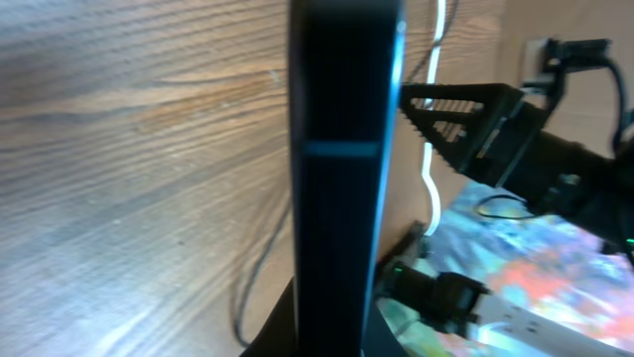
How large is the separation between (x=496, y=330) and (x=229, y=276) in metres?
0.368

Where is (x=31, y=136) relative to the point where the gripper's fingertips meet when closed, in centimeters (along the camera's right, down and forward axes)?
(-15.5, -5.7, 7.8)

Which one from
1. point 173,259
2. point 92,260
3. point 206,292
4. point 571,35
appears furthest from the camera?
point 571,35

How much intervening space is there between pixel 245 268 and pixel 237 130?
140mm

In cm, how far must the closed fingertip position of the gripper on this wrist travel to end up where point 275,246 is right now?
26.3

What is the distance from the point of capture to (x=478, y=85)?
0.228m

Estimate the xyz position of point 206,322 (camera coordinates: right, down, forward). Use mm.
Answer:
(-106, 136, 304)

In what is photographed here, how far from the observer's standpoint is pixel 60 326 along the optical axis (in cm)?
20.9

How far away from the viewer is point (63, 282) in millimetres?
204

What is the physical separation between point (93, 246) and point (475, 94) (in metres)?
0.282

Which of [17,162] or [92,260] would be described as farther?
[92,260]

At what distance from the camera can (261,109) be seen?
28.8cm

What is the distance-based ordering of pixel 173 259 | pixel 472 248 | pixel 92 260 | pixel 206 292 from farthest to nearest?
pixel 472 248 > pixel 206 292 > pixel 173 259 > pixel 92 260

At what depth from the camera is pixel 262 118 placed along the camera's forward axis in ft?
0.956

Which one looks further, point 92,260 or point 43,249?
point 92,260

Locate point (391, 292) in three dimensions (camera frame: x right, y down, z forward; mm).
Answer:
(123, 188, 537)

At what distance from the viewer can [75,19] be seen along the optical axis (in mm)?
175

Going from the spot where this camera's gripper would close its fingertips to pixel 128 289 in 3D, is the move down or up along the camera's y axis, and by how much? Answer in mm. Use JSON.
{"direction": "down", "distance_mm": 48}

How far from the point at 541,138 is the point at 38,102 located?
0.332m

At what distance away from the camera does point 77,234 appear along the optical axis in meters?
0.202

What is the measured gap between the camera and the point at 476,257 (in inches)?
41.63

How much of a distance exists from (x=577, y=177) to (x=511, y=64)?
0.693 m

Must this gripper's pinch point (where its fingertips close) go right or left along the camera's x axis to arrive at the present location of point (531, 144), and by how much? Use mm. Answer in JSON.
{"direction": "right", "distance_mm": 164}

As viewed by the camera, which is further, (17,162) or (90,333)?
(90,333)

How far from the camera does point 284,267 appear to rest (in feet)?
1.224

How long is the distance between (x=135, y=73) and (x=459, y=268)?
1.142 metres

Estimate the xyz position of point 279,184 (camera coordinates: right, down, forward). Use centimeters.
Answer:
(-3.9, 0.6, 33.0)
